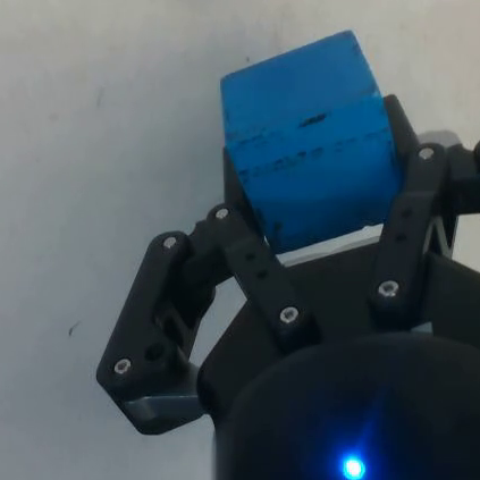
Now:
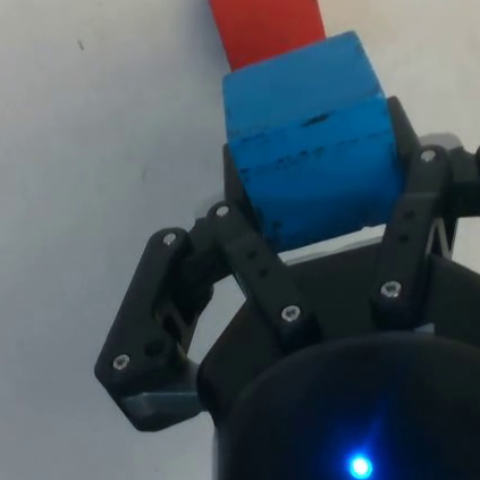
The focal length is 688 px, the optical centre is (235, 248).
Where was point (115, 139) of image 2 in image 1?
[63, 55]
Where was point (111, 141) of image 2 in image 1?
[60, 58]
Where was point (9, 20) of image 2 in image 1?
out of view
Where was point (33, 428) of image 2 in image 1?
[4, 398]
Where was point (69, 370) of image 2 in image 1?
[38, 332]
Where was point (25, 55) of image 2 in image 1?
out of view
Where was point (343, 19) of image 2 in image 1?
out of view
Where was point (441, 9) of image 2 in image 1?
out of view
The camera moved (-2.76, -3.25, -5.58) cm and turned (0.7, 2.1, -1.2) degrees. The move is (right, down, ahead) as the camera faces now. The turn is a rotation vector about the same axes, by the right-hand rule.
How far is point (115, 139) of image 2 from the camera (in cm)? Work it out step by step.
In image 1: (63, 55)
Lens distortion: small
Corrected for the turn = (63, 55) rotated by (-0.7, -2.1, 1.2) degrees = (41, 58)
Shift in y = 58 - 139 = -81 px
Pixels from centre = 58 - 248 = -190 px
Depth = (focal length · move down - pixels from centre · move ahead) / shift = (688 · (-3.25) - (-190) · (-5.58)) / (-81) = (-2236 - 1060.2) / (-81) = -3296.2 / (-81) = 40.7 cm
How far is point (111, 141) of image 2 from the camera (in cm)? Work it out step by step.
In image 1: (60, 58)
Lens distortion: small
Corrected for the turn = (60, 58) rotated by (-0.7, -2.1, 1.2) degrees = (38, 61)
Shift in y = 61 - 141 = -80 px
Pixels from centre = 61 - 248 = -187 px
Depth = (focal length · move down - pixels from centre · move ahead) / shift = (688 · (-3.25) - (-187) · (-5.58)) / (-80) = (-2236 - 1043.46) / (-80) = -3279.46 / (-80) = 41.0 cm
